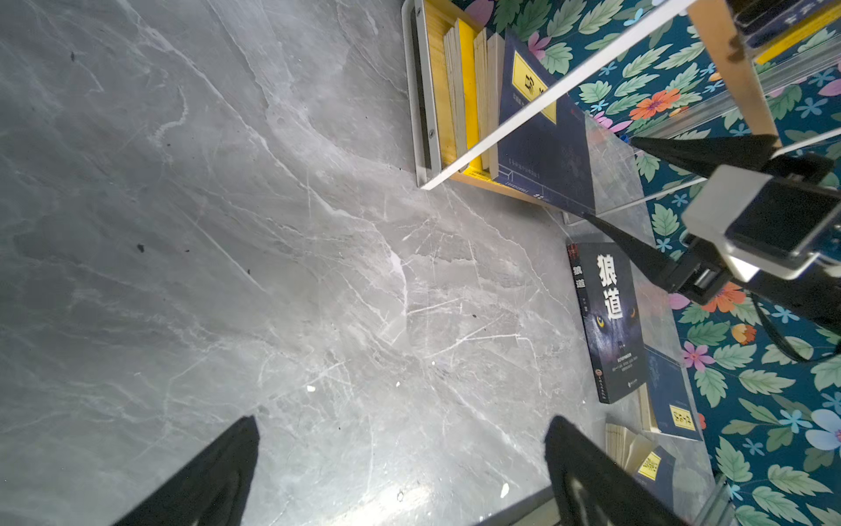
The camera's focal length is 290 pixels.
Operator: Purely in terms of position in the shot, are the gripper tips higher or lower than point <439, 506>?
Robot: Higher.
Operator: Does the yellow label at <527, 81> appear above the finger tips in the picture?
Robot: Yes.
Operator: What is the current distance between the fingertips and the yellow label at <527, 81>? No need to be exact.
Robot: About 32 centimetres.
